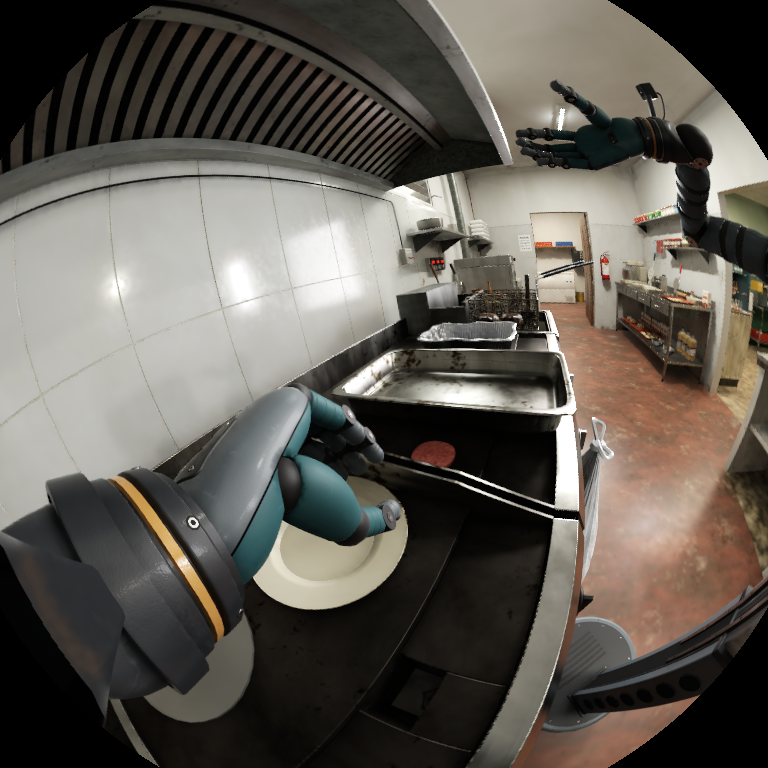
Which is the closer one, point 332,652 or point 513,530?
point 332,652

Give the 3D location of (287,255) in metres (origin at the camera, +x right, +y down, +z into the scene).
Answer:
(-0.405, -0.540, 0.987)

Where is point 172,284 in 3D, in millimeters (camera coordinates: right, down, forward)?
(-655, -308, 607)

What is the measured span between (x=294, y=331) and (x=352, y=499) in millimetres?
1060

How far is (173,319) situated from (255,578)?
2.498 feet

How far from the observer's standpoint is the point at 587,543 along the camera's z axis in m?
0.477

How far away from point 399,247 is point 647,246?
4486 mm

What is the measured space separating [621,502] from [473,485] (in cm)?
149.4

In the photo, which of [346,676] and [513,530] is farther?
[513,530]

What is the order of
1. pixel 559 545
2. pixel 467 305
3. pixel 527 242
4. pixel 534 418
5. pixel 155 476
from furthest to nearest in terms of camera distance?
pixel 527 242
pixel 467 305
pixel 534 418
pixel 559 545
pixel 155 476

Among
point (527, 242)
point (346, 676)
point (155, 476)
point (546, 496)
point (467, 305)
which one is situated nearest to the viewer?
point (155, 476)

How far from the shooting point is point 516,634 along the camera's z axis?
165 mm

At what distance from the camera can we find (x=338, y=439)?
0.629 feet

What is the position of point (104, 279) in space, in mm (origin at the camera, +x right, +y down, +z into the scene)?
(-779, -291, 408)

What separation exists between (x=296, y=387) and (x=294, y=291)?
1044 millimetres

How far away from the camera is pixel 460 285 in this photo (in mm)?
2242

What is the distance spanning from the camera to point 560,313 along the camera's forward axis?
5.046m

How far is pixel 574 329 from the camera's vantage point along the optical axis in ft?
12.662

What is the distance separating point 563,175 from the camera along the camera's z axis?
281.6cm

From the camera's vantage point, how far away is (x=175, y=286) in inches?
24.31

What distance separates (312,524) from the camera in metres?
0.092

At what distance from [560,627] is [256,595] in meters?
0.351

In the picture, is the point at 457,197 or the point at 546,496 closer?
the point at 546,496
